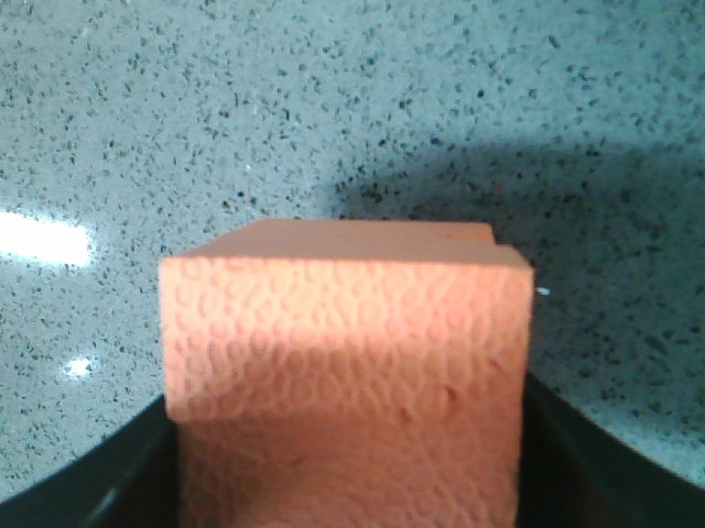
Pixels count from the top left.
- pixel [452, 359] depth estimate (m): 0.08
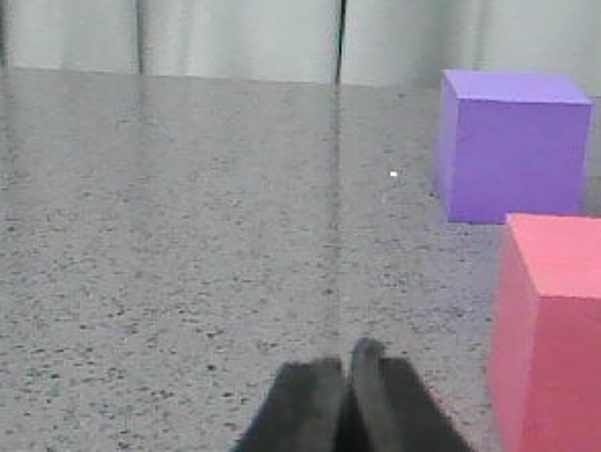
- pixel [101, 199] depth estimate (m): 0.48
